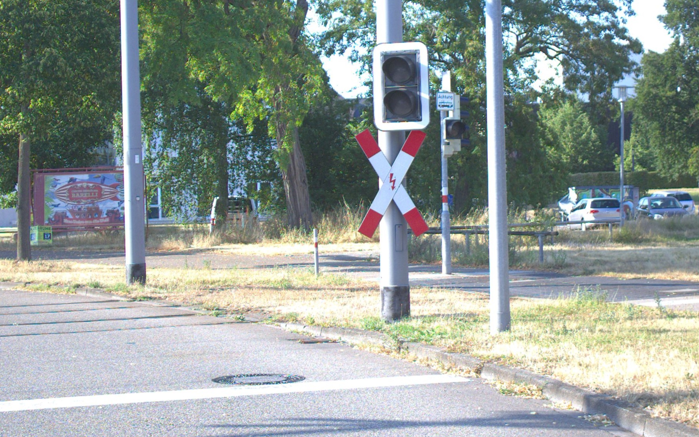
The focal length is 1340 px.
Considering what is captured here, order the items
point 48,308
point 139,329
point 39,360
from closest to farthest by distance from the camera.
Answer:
point 39,360
point 139,329
point 48,308

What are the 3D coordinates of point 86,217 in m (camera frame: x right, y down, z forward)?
(-8.12, -0.03, 41.37)

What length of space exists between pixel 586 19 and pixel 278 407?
122 feet

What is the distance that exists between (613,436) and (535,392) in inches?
68.8

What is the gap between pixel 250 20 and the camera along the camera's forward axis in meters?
31.2

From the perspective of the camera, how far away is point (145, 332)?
51.7 feet

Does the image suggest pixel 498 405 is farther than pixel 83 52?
No

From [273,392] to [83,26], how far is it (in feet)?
59.2

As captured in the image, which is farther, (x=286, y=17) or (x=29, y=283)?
(x=286, y=17)

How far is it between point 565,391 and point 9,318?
1025 centimetres

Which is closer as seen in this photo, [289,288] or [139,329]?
[139,329]

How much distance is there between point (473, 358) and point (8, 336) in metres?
6.29

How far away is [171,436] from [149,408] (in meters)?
1.20

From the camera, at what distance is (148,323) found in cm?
1702

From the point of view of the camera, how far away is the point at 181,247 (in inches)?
1426

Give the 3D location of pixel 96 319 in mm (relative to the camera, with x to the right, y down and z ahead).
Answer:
(-3353, 1328, 17758)

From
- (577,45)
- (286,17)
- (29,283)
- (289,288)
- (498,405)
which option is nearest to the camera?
(498,405)

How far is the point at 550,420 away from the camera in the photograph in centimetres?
920

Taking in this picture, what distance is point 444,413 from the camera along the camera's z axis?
31.0 ft

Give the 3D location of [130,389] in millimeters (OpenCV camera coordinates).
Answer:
(-1788, 1382, 10937)

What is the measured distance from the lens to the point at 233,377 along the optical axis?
455 inches

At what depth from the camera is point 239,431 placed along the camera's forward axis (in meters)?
8.87

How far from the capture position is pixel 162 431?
8.87 m
